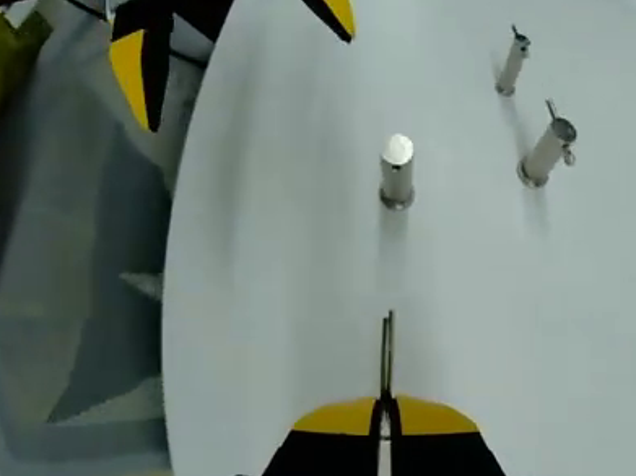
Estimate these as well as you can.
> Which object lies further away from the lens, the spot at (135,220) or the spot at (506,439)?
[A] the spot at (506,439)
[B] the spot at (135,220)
B
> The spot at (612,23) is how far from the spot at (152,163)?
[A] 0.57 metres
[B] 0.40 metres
A
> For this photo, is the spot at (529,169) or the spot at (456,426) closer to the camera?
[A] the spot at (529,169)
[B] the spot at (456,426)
B
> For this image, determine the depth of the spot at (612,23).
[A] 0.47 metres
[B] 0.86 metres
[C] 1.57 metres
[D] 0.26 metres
D
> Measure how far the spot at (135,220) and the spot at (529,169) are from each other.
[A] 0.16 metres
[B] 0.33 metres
B
